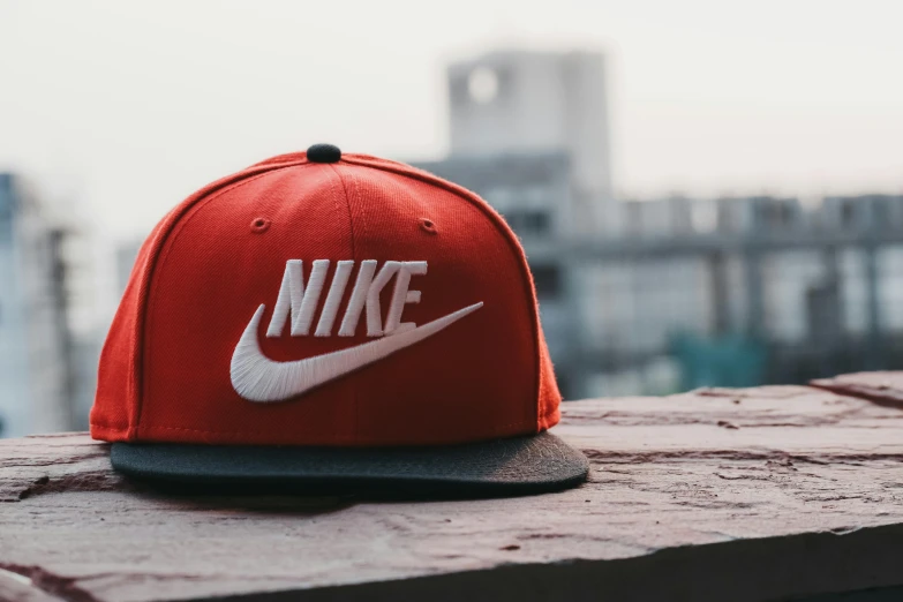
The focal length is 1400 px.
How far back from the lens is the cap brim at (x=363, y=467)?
518 millimetres
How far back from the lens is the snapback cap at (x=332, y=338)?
531 millimetres
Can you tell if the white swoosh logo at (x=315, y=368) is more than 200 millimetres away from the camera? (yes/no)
yes
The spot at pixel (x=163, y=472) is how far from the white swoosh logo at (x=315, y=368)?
69 millimetres
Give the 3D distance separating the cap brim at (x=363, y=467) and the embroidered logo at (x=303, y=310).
64 millimetres
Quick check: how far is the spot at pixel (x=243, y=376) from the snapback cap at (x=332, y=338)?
36 millimetres
